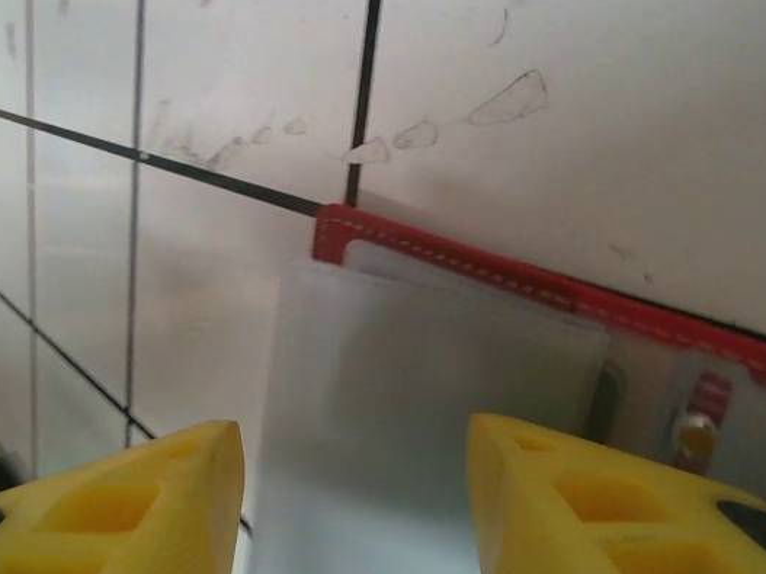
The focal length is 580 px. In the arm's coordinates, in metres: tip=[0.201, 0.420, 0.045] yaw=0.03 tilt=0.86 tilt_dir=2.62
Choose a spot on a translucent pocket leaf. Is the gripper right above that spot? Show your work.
Translucent pocket leaf: at (429, 375)
Spot straight below the gripper: (432, 411)
Gap right in the image ≈ -0.001 m
Gap up in the image ≈ 0.006 m
Image right, in the arm's axes = (cos(yaw), sin(yaw)) = (cos(0.03), sin(0.03)) = (1.000, 0.030)
Image up, in the arm's axes = (-sin(yaw), cos(yaw)) = (-0.030, 1.000)
Move = gap right × image right + gap up × image up = -0.001 × (1.000, 0.030) + 0.006 × (-0.030, 1.000) = (-0.001, 0.006) m
New position = tip + move = (0.201, 0.420) + (-0.001, 0.006) = (0.200, 0.426) m
Distance to move = √((-0.001)² + 0.006²) = 0.006 m
Lined up (within 0.02 m)? 0.006 < 0.02, so yes
